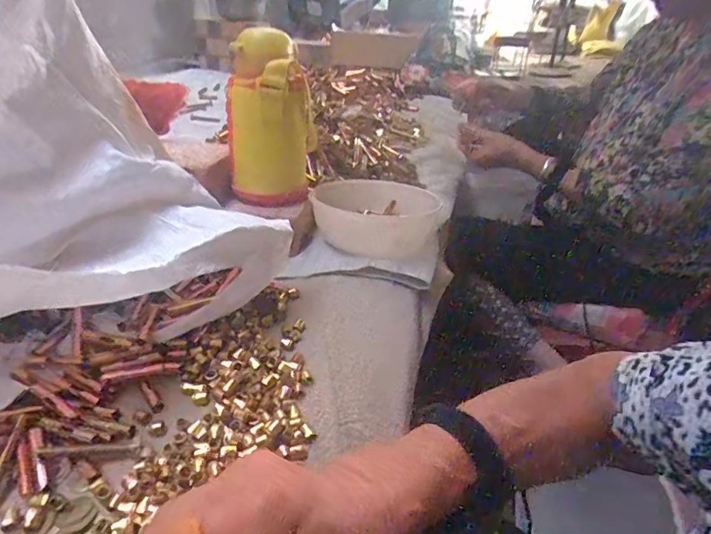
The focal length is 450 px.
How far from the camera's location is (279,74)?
0.456 m

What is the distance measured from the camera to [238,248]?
0.390 meters

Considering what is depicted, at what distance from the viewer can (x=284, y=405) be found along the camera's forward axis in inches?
14.06

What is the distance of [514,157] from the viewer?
82.9 centimetres

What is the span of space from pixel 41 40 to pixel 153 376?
0.279 metres

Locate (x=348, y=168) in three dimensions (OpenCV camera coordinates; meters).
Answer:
(-0.010, -0.154, 0.706)

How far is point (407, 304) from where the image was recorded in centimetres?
48.0

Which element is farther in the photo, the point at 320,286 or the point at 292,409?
the point at 320,286

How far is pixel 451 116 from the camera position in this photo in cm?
101.8

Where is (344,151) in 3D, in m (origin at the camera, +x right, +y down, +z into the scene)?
(-0.017, -0.179, 0.701)

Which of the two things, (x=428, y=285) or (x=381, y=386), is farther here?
(x=428, y=285)

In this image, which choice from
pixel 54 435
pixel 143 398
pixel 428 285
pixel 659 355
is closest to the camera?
pixel 659 355

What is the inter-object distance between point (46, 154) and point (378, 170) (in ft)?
1.592

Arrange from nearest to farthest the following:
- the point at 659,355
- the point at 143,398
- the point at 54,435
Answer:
the point at 659,355 → the point at 54,435 → the point at 143,398

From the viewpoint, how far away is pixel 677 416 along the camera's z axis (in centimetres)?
23.9

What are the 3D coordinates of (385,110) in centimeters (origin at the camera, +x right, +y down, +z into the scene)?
(6.1, -32.3, 93.4)

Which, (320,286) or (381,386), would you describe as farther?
(320,286)

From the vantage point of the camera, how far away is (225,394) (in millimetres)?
361

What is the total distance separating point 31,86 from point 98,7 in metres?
1.063

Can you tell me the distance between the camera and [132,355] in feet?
1.245

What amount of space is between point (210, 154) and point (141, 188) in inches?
6.37

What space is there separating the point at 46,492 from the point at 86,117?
0.930 feet

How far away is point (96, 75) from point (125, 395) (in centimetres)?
26.9
